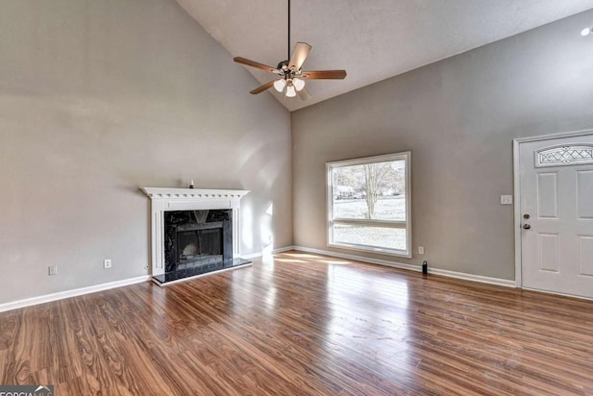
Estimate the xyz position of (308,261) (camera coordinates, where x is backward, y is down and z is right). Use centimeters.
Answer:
(-527, 131, 26)

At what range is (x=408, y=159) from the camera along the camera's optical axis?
4599 millimetres

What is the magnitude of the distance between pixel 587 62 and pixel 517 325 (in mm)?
3327

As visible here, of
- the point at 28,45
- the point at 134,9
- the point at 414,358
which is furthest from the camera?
the point at 134,9

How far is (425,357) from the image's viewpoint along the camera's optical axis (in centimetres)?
211

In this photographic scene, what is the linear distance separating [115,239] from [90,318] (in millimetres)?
1344

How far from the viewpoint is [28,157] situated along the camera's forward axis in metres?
3.31

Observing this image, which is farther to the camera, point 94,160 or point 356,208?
point 356,208

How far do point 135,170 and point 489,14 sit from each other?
555cm

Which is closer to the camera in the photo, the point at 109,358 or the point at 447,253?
the point at 109,358

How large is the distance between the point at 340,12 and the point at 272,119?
267 centimetres

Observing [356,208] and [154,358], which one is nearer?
[154,358]

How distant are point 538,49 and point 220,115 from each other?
5088 millimetres

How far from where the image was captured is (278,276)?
4.36m

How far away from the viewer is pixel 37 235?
337 cm

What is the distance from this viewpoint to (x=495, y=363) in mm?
2004

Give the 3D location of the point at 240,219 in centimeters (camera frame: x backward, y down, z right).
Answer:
(-553, 46, -118)

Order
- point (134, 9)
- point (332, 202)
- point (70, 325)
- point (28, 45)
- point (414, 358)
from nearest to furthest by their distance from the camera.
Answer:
point (414, 358)
point (70, 325)
point (28, 45)
point (134, 9)
point (332, 202)

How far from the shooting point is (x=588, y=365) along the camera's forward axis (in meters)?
1.96

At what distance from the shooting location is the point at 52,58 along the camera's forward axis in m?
3.48

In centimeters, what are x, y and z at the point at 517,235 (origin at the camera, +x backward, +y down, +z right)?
(-363, 54, 315)

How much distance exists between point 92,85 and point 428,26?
494 cm

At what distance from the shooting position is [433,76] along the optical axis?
14.2ft
